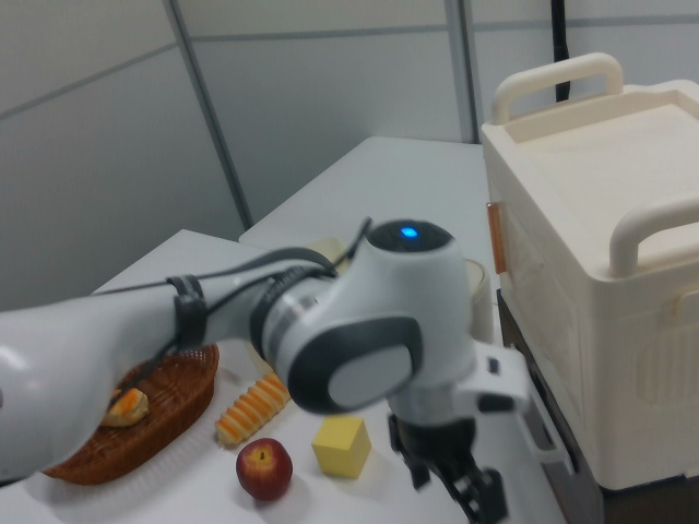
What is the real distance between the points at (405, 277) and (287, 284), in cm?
10.5
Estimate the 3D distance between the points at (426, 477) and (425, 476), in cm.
0.3
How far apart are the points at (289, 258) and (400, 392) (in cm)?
15.2
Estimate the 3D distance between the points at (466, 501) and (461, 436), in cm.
8.0
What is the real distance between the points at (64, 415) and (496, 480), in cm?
38.4
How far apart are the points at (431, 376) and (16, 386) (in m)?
0.312
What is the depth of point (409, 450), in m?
0.629
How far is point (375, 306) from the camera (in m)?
0.503
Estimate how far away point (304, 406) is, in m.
0.510
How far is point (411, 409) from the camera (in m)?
0.579
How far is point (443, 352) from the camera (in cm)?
54.6
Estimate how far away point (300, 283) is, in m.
0.547
